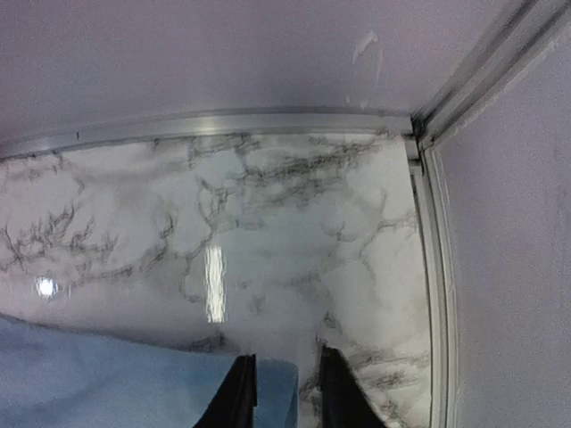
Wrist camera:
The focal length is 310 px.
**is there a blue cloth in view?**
Yes, at the bottom left.

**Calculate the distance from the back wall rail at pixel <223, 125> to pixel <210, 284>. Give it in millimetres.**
My estimate is 142 mm.

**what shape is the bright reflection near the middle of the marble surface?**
It's a narrow upright strip, roughly a thin rectangle.

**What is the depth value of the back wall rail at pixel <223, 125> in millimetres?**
About 271 mm from the camera.

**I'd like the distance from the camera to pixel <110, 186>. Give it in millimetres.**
About 251 mm from the camera.

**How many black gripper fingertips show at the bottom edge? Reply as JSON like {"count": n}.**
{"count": 2}

